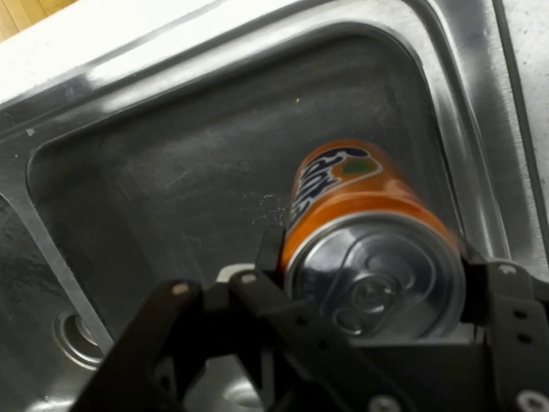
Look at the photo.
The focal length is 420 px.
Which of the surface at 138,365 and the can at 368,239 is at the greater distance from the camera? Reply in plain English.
That's the can at 368,239.

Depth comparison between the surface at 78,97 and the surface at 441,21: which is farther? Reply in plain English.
The surface at 78,97 sits farther back.

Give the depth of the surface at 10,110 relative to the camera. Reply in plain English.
Its depth is about 13.3in.

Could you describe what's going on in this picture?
A black gripper is holding an orange Fanta can over a stainless steel sink. The sink has a wide basin and part of another with a round drain, and a light countertop runs along its edge. A bit of wooden surface shows in the top left corner.

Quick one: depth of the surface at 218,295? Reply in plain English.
The camera is 4.8in from the surface at 218,295.

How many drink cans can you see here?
There is one drink can in view.

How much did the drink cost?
Can't tell from the photo.

